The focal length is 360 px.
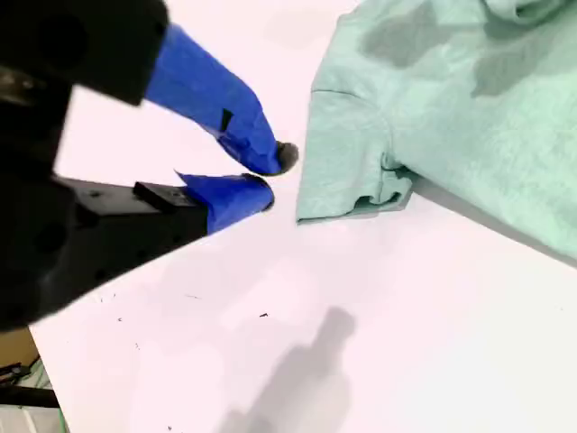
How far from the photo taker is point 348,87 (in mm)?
182

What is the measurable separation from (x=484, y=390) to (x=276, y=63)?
214 mm

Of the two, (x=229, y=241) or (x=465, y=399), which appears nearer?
(x=465, y=399)

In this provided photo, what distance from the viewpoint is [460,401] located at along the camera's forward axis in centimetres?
12.4

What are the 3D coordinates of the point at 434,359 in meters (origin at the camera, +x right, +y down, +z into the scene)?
(0.053, 0.052, 0.132)

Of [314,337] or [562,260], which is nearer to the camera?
[562,260]

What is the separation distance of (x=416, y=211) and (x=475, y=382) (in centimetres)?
6.8

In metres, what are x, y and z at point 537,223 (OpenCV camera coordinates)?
(0.084, 0.001, 0.119)

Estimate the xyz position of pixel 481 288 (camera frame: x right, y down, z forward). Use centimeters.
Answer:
(7.0, 2.4, 12.9)

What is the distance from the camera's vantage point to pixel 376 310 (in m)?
0.15

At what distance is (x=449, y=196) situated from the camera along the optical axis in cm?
14.5

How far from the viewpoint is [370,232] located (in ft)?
0.53

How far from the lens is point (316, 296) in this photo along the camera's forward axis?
0.17 meters

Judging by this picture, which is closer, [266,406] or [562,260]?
[562,260]

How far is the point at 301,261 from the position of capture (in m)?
0.18

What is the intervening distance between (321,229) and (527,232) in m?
0.09

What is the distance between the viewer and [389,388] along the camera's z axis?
0.454ft

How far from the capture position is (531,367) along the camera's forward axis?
115 mm

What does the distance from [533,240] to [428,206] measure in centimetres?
4.0

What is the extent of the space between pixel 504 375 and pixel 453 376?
1.6cm
